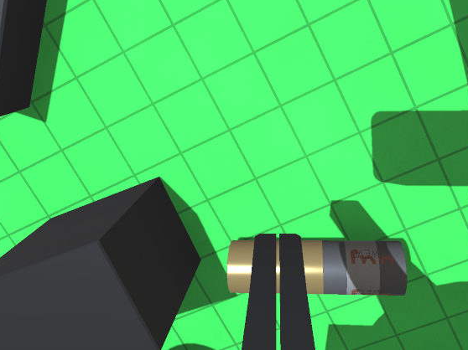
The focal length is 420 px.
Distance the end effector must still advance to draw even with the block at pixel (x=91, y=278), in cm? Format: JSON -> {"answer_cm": 1.4}
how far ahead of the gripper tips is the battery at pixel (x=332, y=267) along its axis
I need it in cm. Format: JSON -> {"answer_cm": 3.9}
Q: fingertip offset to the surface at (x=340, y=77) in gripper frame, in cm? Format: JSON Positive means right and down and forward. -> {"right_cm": 2.4, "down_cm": -1.7, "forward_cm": 7.3}
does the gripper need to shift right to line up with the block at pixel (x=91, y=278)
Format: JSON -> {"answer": false}
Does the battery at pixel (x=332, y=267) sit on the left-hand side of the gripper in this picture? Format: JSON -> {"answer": false}
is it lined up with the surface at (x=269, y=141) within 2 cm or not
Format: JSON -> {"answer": true}
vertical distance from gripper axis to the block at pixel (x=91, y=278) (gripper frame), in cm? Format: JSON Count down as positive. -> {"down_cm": 2.8}
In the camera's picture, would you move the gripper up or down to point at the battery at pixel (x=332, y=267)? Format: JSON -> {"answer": "down"}
